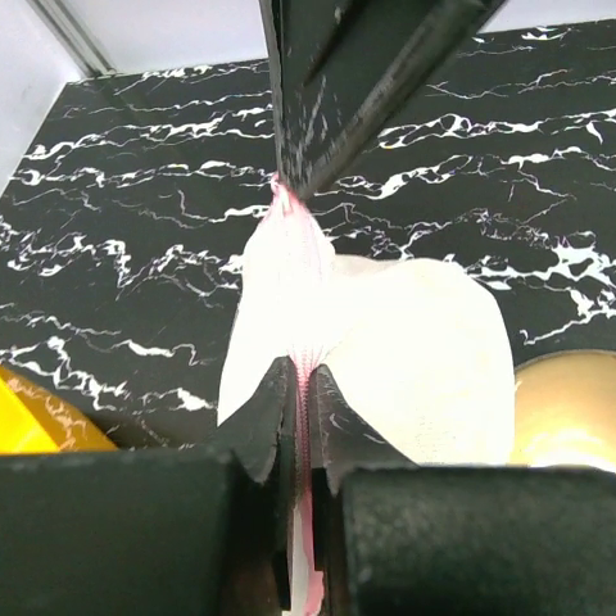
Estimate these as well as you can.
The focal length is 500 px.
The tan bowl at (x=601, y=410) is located 19.4 centimetres from the end effector's fingertips.
